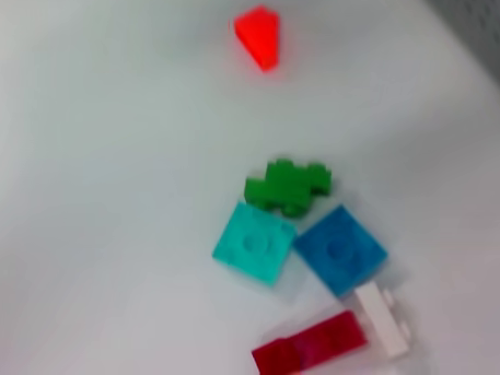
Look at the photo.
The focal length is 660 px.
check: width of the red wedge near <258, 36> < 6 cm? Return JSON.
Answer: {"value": true}
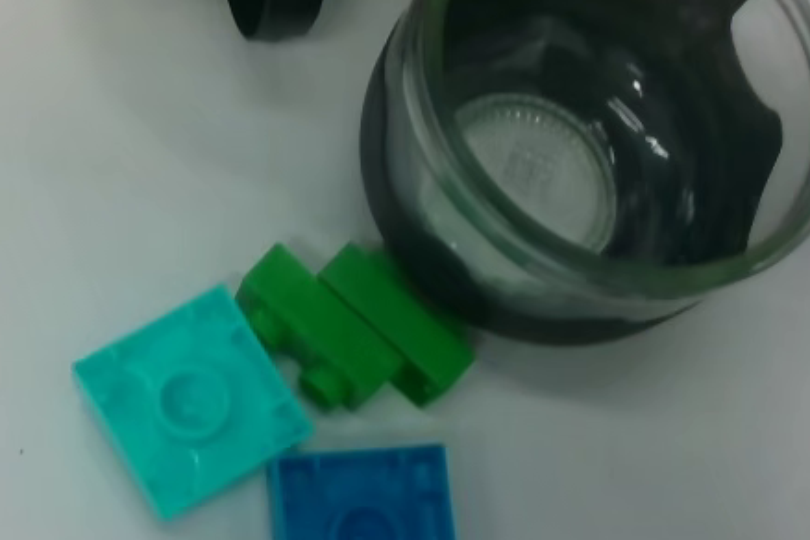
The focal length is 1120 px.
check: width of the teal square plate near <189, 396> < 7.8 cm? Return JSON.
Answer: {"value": true}
